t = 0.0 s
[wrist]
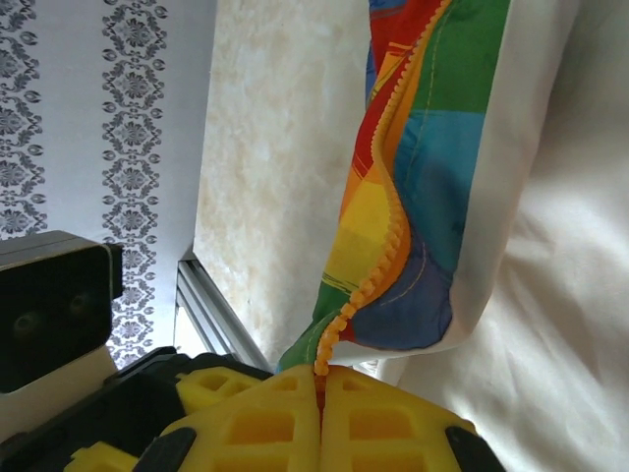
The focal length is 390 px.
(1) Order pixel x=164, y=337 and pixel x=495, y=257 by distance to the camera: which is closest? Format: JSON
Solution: {"estimate": "pixel x=495, y=257"}
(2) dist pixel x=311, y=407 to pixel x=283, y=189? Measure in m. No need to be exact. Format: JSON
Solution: {"estimate_m": 0.26}
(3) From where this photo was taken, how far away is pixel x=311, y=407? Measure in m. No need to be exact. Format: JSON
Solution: {"estimate_m": 0.07}
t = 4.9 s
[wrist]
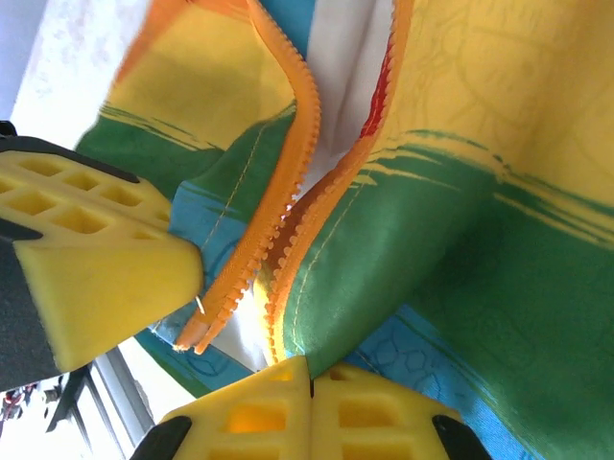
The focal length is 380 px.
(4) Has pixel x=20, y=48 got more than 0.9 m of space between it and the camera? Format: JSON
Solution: {"estimate": false}
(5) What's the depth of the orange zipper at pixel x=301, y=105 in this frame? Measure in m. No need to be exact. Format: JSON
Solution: {"estimate_m": 0.13}
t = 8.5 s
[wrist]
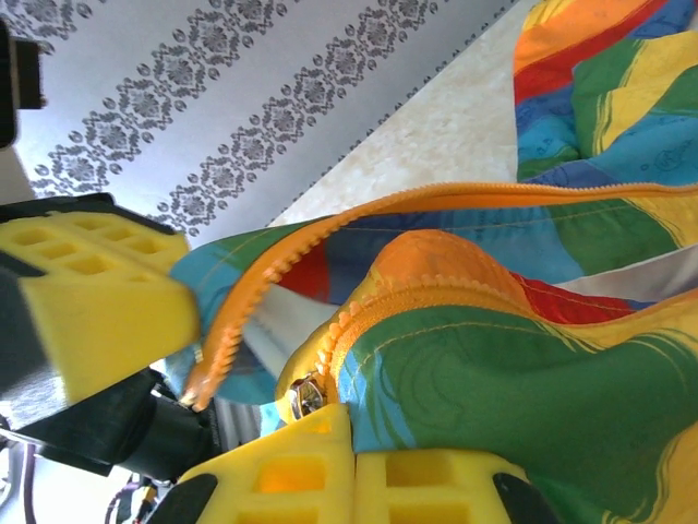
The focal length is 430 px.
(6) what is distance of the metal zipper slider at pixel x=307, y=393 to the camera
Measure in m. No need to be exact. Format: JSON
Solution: {"estimate_m": 0.10}
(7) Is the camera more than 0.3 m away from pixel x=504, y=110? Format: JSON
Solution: {"estimate": true}
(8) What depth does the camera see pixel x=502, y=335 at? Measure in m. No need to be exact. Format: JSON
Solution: {"estimate_m": 0.08}
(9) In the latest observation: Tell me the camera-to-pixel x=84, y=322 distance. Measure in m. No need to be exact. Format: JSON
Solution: {"estimate_m": 0.11}
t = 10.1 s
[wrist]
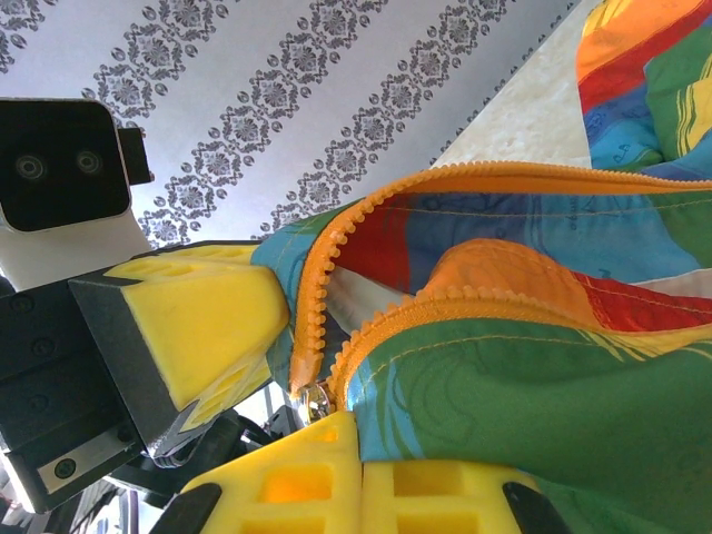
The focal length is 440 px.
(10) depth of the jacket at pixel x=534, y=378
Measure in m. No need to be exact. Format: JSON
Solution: {"estimate_m": 0.08}
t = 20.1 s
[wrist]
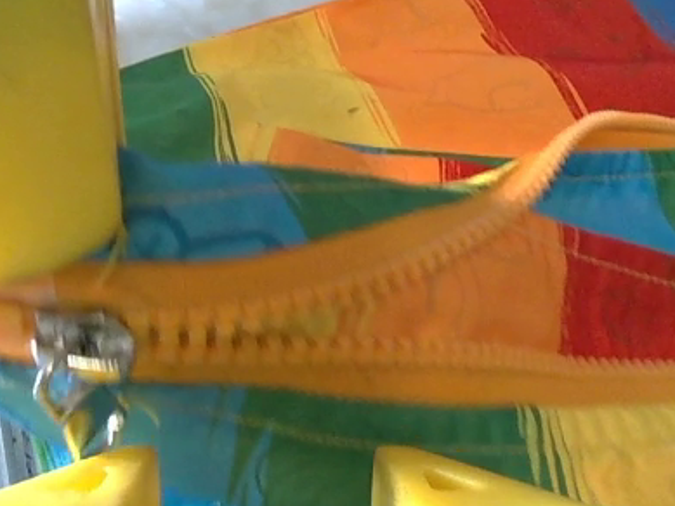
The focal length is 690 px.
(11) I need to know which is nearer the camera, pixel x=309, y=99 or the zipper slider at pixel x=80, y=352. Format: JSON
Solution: {"estimate": "zipper slider at pixel x=80, y=352"}
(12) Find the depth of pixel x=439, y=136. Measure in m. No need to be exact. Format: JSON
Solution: {"estimate_m": 0.23}
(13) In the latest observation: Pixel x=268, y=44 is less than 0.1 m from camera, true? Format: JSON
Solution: {"estimate": false}
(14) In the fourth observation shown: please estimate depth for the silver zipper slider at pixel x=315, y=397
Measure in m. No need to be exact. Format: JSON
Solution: {"estimate_m": 0.10}
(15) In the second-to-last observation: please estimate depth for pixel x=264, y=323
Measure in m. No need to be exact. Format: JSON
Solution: {"estimate_m": 0.11}
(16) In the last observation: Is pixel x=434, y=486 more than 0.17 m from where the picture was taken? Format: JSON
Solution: {"estimate": false}
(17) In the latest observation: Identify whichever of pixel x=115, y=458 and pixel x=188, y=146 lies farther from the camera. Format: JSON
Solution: {"estimate": "pixel x=188, y=146"}
